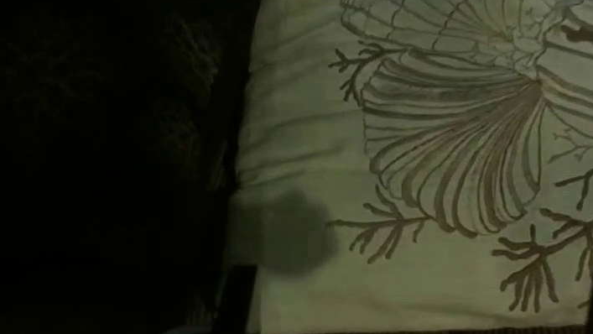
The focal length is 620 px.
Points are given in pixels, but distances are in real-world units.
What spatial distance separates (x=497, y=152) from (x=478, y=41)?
97 millimetres

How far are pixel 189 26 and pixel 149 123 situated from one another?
0.095 m

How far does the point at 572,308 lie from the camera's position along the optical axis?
1.291 ft

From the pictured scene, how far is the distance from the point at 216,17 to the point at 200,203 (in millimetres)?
152

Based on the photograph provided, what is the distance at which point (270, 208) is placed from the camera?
16.62 inches

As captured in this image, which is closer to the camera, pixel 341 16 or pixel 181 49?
pixel 181 49

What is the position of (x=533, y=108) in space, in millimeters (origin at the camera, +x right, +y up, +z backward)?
(167, 41, -434)

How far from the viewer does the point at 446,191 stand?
1.346 feet

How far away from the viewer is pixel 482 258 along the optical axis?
39.3cm

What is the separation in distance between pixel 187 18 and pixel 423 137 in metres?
0.179

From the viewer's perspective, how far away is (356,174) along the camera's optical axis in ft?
1.395

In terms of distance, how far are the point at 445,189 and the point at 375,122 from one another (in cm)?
7.2

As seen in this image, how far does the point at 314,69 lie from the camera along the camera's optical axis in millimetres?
489

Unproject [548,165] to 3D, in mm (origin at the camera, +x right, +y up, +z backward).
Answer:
(170, 1, -413)

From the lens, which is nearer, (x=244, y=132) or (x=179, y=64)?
(x=179, y=64)

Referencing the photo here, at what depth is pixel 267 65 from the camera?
0.516 metres

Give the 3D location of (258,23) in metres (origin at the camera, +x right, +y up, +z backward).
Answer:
(-0.033, 0.125, -0.554)

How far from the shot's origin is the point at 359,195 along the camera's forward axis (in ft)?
1.364

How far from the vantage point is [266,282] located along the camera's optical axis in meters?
0.395

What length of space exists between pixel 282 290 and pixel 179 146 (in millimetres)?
116

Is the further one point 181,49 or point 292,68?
point 292,68
